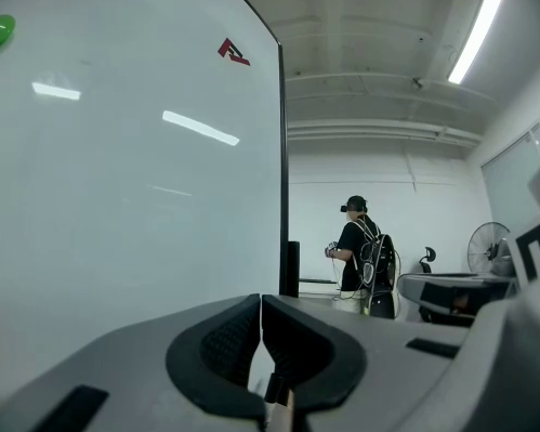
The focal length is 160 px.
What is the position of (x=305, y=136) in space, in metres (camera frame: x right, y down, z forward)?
(0.533, -1.159, 2.244)

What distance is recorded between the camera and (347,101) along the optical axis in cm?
224.7

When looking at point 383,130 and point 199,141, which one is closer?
point 199,141

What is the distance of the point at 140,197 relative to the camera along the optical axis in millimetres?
84

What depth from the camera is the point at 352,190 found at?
2.306m

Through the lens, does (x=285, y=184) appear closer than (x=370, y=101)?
Yes

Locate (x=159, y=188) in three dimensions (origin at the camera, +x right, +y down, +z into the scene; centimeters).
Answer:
(-7.4, -1.8, 9.6)

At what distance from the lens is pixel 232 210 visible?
157 millimetres

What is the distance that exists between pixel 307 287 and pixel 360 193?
1.551 meters

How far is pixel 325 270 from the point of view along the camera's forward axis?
7.056ft

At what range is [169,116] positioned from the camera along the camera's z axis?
10.1cm

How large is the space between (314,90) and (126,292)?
3.125 meters

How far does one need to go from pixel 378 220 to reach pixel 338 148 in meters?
1.296

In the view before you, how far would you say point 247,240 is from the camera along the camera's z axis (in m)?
0.173

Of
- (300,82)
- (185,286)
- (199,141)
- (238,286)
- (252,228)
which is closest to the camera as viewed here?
(185,286)

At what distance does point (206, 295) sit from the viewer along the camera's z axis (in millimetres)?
121

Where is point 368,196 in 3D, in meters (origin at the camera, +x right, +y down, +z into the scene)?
(1.459, -0.285, 2.229)

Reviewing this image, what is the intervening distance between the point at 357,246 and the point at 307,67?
2.715 meters

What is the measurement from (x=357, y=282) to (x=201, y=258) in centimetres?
144.9

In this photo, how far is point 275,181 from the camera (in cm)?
23.9

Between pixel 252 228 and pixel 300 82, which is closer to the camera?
pixel 252 228

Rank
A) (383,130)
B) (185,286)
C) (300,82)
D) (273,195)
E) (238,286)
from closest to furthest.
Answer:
(185,286)
(238,286)
(273,195)
(383,130)
(300,82)

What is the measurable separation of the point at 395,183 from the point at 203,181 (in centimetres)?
288.1
